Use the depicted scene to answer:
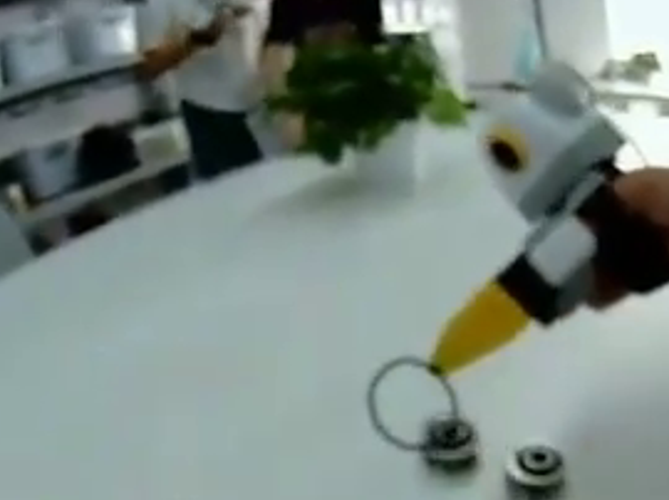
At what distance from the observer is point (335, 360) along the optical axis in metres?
0.47

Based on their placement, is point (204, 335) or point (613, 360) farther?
point (204, 335)

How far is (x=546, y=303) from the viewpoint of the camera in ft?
0.76

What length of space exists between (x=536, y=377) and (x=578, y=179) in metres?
0.20

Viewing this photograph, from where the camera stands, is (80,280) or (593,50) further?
(593,50)

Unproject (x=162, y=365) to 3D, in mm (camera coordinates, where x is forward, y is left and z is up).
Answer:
(508, 176, -113)

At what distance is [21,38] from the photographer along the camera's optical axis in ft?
5.74

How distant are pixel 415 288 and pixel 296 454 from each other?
27.7 centimetres

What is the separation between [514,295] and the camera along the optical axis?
0.756ft

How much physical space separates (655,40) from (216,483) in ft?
17.68

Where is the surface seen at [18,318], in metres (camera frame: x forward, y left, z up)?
(0.719, 0.496, -0.087)

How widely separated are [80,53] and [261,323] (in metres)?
2.04

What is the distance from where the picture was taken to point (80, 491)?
34.0 centimetres

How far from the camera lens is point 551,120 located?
268 mm

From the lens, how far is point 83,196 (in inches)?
83.42

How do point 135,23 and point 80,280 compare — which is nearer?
point 80,280

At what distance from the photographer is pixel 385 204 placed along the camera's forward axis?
914mm
